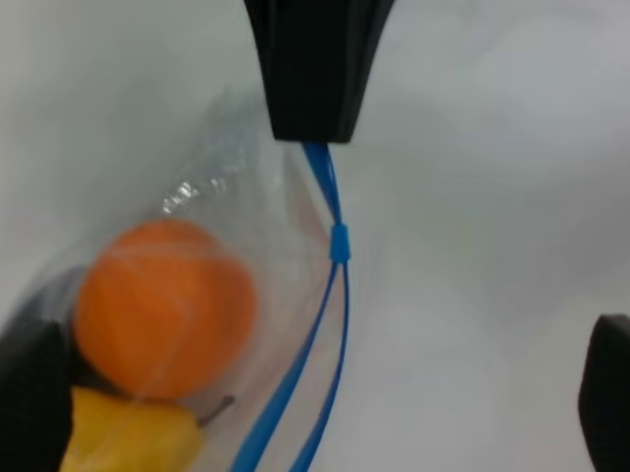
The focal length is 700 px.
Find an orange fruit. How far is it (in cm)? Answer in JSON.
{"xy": [164, 310], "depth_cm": 30.5}
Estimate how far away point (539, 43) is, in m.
0.36
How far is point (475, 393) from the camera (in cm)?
30.7
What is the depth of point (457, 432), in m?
0.30
